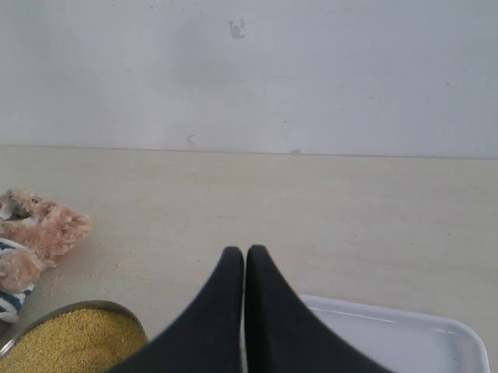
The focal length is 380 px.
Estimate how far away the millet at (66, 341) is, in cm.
38.0
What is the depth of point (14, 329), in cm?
47.4
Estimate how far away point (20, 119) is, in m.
0.913
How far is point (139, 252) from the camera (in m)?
0.558
